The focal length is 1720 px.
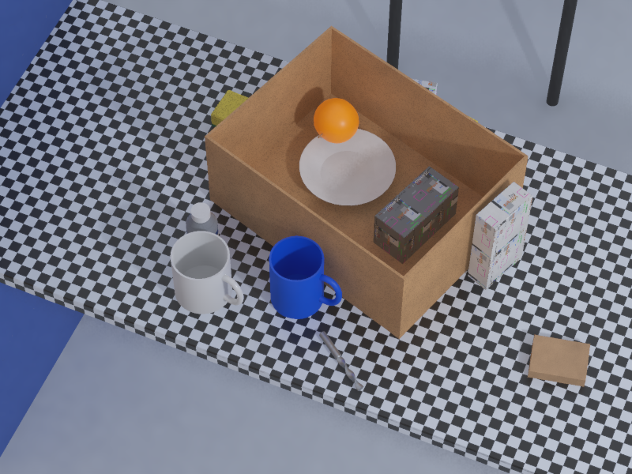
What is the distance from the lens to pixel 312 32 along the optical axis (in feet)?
13.414

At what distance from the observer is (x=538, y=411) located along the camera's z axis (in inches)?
101.62

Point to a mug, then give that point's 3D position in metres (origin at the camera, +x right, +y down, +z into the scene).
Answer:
(299, 278), at (-0.027, 0.065, 2.709)

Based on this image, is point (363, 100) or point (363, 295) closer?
point (363, 295)

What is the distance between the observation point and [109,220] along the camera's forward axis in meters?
2.776

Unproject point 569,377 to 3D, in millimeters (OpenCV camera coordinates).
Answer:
(382, 212, 2591)

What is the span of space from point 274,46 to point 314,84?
1235mm

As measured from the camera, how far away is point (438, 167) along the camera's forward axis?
9.294 feet

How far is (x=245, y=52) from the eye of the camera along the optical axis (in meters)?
2.974

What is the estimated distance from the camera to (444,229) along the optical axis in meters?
2.763

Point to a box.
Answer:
[558, 360]

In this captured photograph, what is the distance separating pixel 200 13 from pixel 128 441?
1.153 meters

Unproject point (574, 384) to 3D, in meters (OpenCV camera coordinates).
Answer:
(0.392, 0.223, 2.604)

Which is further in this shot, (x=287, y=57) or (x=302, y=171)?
(x=287, y=57)

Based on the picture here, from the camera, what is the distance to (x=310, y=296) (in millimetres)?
2627

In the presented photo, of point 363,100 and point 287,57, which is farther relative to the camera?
point 287,57

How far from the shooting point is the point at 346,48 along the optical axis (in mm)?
2791

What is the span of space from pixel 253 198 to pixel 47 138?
41.1 centimetres

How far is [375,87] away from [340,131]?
9.7 cm
